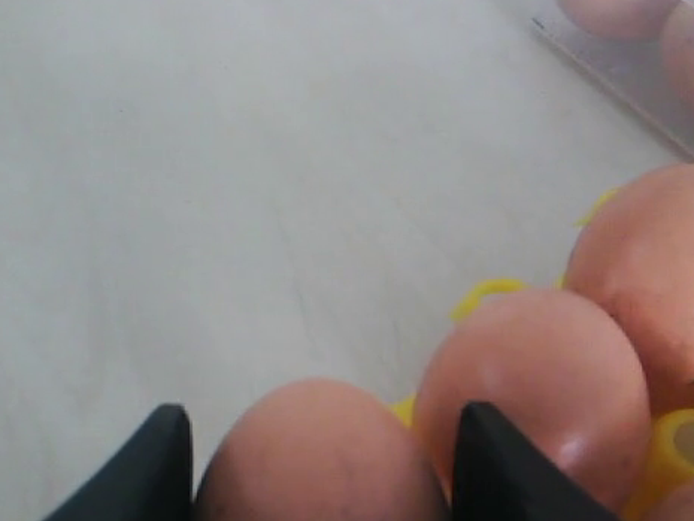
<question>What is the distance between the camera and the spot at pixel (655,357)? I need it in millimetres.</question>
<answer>152 millimetres.</answer>
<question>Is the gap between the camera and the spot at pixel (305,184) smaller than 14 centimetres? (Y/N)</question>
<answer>N.</answer>
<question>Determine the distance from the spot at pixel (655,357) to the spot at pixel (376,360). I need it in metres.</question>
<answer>0.084 metres.</answer>
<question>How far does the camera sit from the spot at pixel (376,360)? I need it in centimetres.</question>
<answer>21.5 centimetres.</answer>
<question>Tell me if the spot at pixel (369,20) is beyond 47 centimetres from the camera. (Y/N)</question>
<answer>N.</answer>
